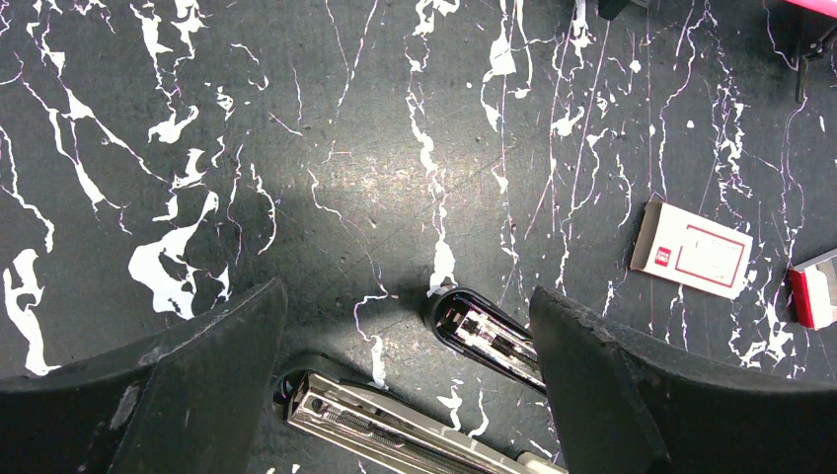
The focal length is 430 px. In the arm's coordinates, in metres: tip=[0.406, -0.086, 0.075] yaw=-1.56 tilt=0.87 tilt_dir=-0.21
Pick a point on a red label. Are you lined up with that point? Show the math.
Red label: pixel (663, 254)
Where the gripper would land if lowered vertically: (375, 273)
Offset right in the picture ≈ 0.157 m
Offset up in the picture ≈ 0.008 m
Picture right, in the arm's axes = (cos(yaw), sin(yaw)) = (cos(-1.56), sin(-1.56)) = (0.011, -1.000)
Picture up, in the arm's axes = (-sin(yaw), cos(yaw)) = (1.000, 0.011)
Move = offset right × picture right + offset up × picture up = 0.157 × (0.011, -1.000) + 0.008 × (1.000, 0.011) = (0.010, -0.157) m
New position = tip + move = (0.406, -0.086) + (0.010, -0.157) = (0.416, -0.243) m
Length of the move = √(0.010² + (-0.157)²) = 0.157 m
Lined up (within 0.02 m)? 0.157 ≥ 0.02, so no
